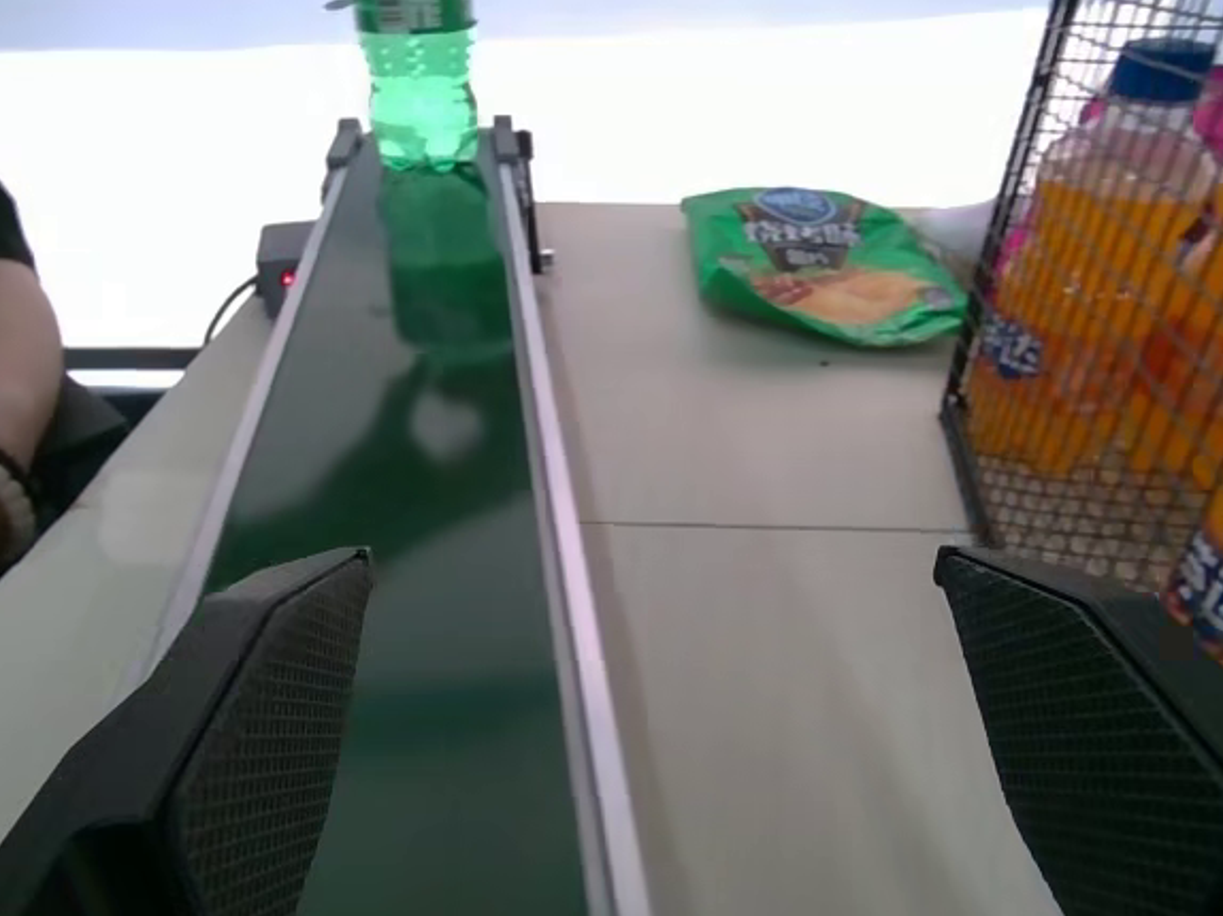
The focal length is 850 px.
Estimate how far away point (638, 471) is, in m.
0.357
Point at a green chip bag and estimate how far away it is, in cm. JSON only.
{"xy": [827, 265], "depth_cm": 48.1}
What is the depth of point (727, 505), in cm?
33.8
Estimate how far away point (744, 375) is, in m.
0.417
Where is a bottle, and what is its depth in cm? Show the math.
Location: (416, 22)
Opposite edges: (371, 75), (467, 73)
Apparent size = √((467 - 371)² + (75 - 73)²) = 96 px
Physical size ≈ 5.2 cm
Depth = focal length · physical size / apparent size = 850 · 5.2 / 96 = 46.0 cm
